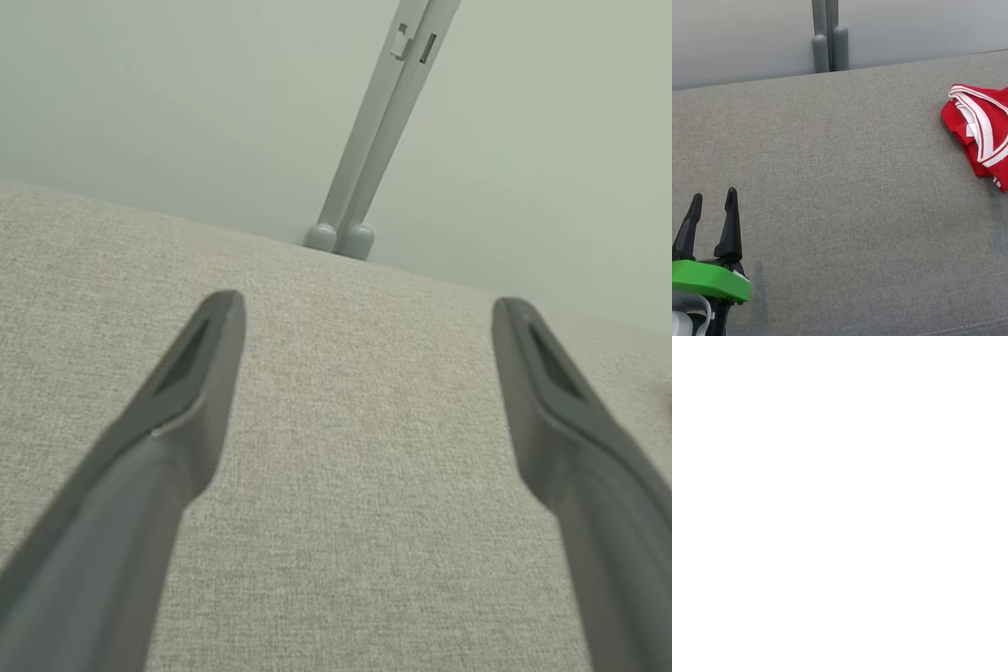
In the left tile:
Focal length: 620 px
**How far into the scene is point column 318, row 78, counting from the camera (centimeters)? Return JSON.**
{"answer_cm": 66.6}

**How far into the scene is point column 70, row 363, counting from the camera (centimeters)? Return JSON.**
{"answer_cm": 28.1}

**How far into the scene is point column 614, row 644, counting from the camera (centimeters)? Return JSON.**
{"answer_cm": 6.4}

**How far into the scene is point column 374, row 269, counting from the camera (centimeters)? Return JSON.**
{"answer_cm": 47.8}

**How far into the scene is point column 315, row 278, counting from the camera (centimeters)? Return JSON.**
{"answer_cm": 42.4}

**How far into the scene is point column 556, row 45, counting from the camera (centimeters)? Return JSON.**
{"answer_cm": 69.8}

